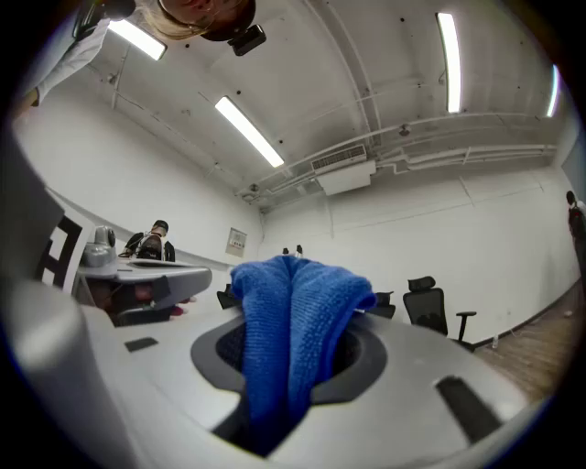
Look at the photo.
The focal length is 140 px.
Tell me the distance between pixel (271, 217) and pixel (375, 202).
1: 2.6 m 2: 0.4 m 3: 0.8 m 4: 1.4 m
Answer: 1
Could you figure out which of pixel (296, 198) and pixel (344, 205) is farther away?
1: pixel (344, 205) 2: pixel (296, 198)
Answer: 2
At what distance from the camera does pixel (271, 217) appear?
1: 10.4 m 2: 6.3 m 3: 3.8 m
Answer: 3
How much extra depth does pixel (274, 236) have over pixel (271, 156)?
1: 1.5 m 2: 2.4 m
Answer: 1
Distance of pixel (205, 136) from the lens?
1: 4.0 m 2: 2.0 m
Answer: 2
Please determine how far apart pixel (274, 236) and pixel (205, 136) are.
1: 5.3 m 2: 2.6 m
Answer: 2
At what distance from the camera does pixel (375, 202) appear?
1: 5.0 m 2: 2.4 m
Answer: 2
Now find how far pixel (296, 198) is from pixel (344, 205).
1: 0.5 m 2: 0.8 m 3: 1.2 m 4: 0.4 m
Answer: 3
